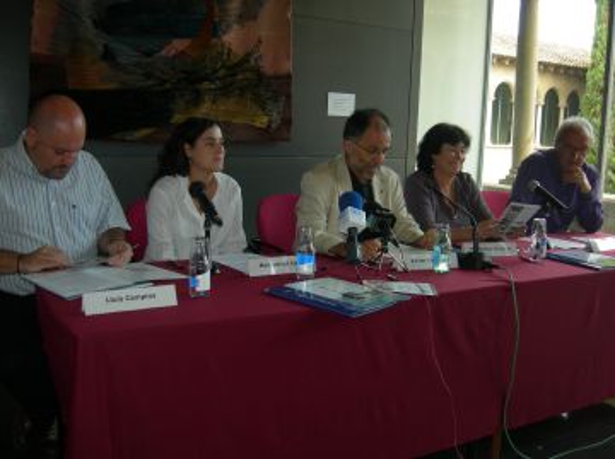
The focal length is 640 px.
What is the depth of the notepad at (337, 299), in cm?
216.0
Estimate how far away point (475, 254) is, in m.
2.661
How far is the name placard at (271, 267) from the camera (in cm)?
237.3
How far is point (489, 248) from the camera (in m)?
2.993
